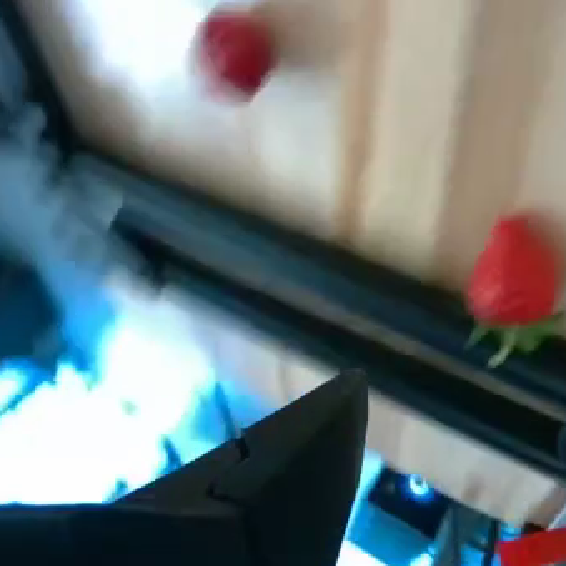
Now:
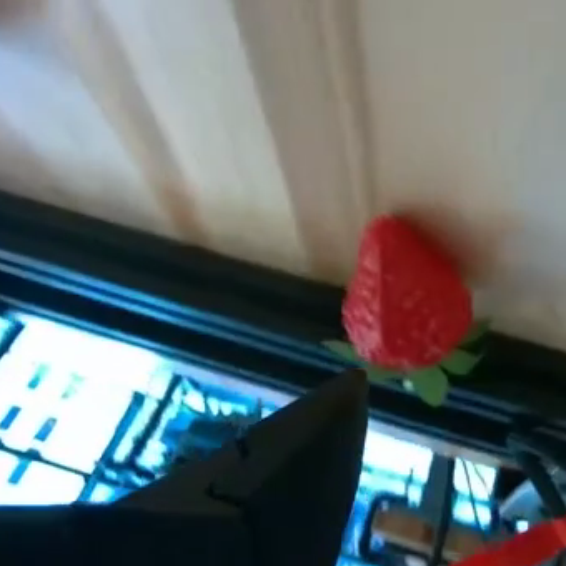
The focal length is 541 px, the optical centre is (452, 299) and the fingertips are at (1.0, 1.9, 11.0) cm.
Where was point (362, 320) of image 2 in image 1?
[484, 281]
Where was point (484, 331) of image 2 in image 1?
[555, 325]
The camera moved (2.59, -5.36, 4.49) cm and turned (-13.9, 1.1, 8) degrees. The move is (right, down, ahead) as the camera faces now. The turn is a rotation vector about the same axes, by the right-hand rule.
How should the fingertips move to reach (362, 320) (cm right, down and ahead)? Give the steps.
Same point in image 1: (484, 281)
Lens distortion: small
With the camera's turn undone = (484, 281) rotated by (13.9, -1.1, -8) degrees = (462, 143)
Parallax in y = 143 - 320 = -177 px
Pixels from centre = 143 - 299 = -156 px
Depth = (focal length × move down - pixels from centre × move ahead) / parallax = (541 × (-5.36) - (-156) × 4.49) / (-177) = (-2899.76 - (-700.44)) / (-177) = -2199.32 / (-177) = 12.4 cm
Right of the camera = (x - centre x) × depth / focal length = (362 - 452) × 12.4 / 541 = -2.1 cm
Down from the camera = (y - centre y) × depth / focal length = (320 - 299) × 12.4 / 541 = 0.5 cm
Offset = (right, down, depth) - fingertips = (-2.1, 0.5, 12.4) - (1.0, 1.9, 11.0) = (-3.1, -1.4, 1.4) cm
If I closed now, would that point be between the fingertips? no
